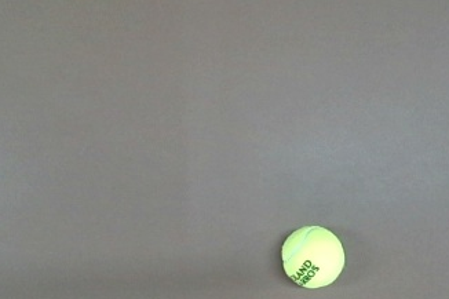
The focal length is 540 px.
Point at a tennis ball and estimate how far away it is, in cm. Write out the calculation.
Position in the image: (314, 258)
Edge pixels: (313, 226), (313, 287)
Apparent span = 287 − 226 = 61 px
Physical span ≈ 6.5 cm
Distance from the camera = focal length × physical span / apparent span = 540 × 6.5 / 61 = 57.5 cm
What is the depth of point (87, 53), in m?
0.616
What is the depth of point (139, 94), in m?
0.615
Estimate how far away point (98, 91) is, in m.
0.616
